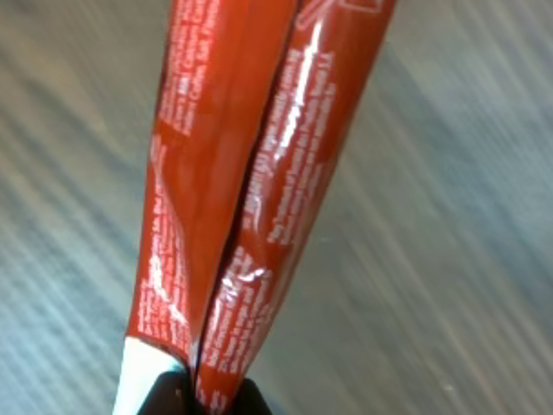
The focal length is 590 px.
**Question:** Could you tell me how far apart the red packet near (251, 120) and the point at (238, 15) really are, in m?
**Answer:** Around 0.013 metres

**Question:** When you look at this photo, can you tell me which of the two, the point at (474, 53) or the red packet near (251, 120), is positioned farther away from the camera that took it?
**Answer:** The point at (474, 53)

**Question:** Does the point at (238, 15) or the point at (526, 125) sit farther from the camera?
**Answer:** The point at (526, 125)

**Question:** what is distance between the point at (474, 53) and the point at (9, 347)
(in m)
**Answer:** Around 0.189 metres

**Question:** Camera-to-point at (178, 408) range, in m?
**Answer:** Around 0.080 metres

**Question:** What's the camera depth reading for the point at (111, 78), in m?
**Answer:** Around 0.200 metres

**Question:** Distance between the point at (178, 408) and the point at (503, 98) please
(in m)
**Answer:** Around 0.144 metres

